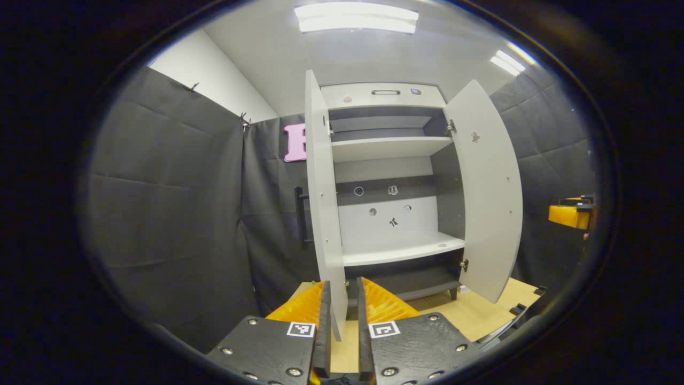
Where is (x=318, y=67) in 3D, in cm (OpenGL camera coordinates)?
(-9.1, 58.5, -49.8)

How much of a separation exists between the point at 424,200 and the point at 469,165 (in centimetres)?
10.7

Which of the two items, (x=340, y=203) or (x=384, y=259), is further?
(x=340, y=203)

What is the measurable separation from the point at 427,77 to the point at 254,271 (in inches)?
40.47

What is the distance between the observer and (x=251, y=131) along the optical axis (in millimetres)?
326

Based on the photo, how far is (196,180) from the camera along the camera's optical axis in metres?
0.24

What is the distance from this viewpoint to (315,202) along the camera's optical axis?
0.10m

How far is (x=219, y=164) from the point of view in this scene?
0.28m

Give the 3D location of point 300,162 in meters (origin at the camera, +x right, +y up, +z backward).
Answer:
(-0.080, 0.074, -0.326)

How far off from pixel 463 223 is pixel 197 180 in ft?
1.43

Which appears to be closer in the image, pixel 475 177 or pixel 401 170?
pixel 475 177

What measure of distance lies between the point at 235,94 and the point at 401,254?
727mm

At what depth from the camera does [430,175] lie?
0.24 metres

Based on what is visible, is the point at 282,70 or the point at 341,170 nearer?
the point at 341,170

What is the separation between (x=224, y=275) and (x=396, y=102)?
0.46 m

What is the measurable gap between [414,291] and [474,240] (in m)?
0.12

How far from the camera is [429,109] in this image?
0.17 metres

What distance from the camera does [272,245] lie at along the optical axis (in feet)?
1.04

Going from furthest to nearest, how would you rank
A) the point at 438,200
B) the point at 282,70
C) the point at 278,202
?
the point at 282,70
the point at 278,202
the point at 438,200

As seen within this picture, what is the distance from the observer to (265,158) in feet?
1.06

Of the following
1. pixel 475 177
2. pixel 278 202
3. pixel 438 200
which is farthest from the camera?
pixel 278 202

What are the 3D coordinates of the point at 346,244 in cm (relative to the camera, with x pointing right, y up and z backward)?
(0.7, -8.0, -24.1)

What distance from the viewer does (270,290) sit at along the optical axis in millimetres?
311
